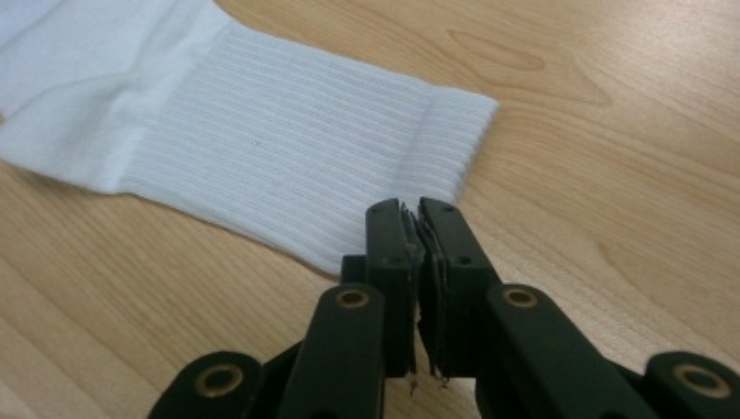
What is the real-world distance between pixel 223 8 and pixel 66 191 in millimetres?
89

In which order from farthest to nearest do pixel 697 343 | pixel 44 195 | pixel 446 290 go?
1. pixel 44 195
2. pixel 697 343
3. pixel 446 290

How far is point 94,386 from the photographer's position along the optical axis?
110mm

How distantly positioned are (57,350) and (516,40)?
177mm

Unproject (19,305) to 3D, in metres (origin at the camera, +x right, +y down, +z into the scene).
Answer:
(-0.102, 0.028, 0.119)

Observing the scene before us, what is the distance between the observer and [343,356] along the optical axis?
0.057 m

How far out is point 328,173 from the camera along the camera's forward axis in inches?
5.12

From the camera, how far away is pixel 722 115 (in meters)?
0.132

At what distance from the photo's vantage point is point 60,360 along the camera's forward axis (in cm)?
11.2

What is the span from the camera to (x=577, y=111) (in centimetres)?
13.5

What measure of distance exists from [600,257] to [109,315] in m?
0.142

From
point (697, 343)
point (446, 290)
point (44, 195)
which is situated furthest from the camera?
point (44, 195)

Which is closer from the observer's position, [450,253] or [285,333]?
[450,253]

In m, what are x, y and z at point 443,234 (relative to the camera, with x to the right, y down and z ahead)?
(0.015, 0.005, 0.084)

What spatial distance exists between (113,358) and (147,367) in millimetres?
10

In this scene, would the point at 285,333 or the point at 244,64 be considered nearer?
the point at 285,333

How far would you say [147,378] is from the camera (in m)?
0.110

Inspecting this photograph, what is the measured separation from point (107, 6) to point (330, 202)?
0.123 m

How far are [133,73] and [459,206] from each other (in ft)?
0.400

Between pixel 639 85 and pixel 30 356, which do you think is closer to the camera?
pixel 30 356

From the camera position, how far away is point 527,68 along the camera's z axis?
0.143 meters

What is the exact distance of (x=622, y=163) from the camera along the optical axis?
0.418 feet

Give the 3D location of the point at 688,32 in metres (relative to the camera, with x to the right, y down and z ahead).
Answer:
(0.116, -0.064, 0.146)
